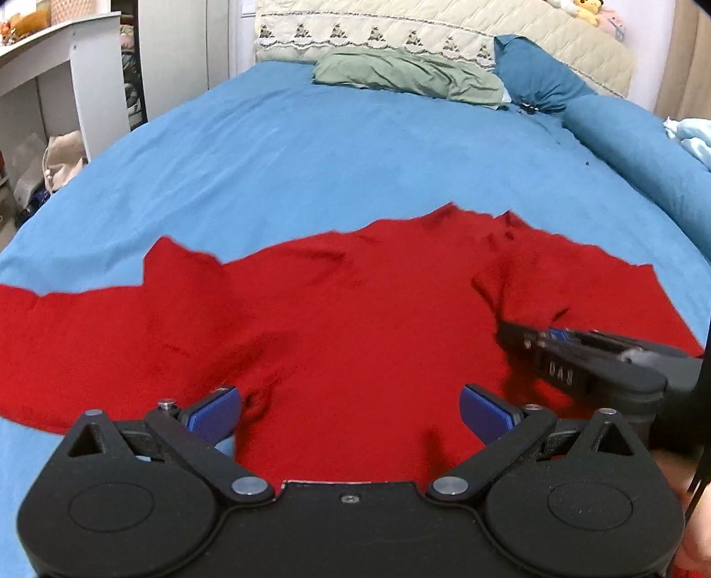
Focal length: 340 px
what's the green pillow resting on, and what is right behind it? the green pillow is on the bed, in front of the quilted headboard.
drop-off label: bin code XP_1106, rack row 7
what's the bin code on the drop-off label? XP_1106
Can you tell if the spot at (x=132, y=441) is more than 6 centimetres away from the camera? yes
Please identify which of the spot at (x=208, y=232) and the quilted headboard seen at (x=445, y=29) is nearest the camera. the spot at (x=208, y=232)
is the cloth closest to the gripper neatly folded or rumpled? it's rumpled and loosely spread out, not neatly folded.
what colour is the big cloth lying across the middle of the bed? red
